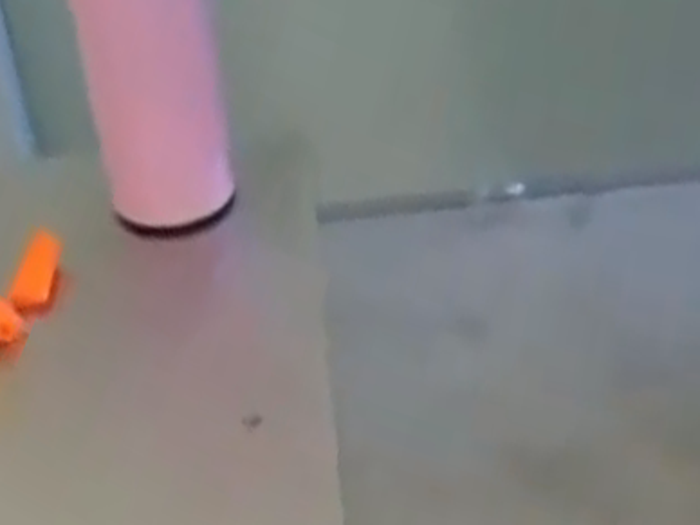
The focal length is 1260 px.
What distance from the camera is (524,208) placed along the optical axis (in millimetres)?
1947

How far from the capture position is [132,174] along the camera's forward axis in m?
0.633

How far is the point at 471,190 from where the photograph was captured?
7.361 ft

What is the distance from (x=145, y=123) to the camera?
613 mm

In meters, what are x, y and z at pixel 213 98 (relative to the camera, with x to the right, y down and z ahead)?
(-0.067, -0.081, 0.619)

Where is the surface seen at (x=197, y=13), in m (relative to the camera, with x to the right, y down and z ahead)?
(-0.072, -0.117, 0.586)

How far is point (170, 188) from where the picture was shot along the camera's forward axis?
25.07 inches

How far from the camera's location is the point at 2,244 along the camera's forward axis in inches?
72.15

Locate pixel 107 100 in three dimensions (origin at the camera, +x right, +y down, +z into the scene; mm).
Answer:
(-120, -80, 616)

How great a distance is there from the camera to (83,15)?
596 mm

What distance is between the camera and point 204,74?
0.607m

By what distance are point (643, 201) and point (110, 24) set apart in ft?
4.451

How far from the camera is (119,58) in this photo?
597 mm
